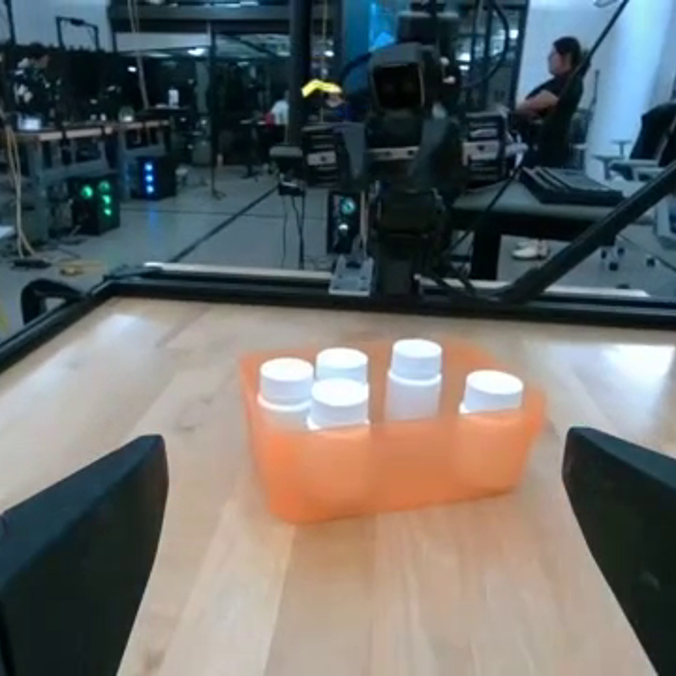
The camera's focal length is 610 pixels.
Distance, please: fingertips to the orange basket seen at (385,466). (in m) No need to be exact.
roughly 0.26m
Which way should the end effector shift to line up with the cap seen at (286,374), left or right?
left
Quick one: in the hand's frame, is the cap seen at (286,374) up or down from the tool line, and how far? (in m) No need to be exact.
down by 0.10m
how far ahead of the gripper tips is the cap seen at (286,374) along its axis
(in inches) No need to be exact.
roughly 11in
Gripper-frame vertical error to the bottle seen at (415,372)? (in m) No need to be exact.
down by 0.11m
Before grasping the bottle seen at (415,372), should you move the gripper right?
yes
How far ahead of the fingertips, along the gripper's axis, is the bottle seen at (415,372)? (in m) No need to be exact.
roughly 0.31m
